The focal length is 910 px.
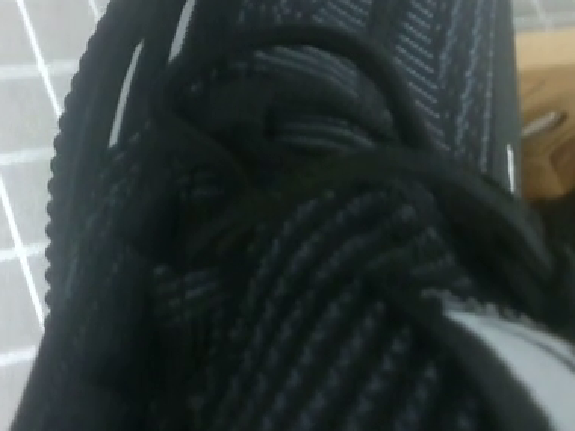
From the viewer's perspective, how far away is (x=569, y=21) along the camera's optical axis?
656mm

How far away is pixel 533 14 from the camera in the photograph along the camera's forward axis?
0.644m

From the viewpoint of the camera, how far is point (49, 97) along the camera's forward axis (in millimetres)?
447

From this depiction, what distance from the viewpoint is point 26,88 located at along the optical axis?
0.444 meters

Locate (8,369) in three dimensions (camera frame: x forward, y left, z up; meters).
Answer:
(0.376, 0.118, -0.065)

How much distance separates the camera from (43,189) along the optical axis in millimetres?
422

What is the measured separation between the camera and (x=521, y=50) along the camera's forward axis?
0.424m

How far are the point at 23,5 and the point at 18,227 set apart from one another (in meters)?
0.130

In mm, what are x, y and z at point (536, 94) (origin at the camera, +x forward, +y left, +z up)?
(476, -124, 61)

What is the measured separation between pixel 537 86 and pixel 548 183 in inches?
4.79

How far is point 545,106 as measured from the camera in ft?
1.656

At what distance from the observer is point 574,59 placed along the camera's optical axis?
1.442 feet

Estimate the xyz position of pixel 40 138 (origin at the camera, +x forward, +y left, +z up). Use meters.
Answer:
(0.434, 0.120, 0.038)

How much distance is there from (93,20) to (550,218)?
26.1cm

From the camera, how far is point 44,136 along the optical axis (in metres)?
0.435
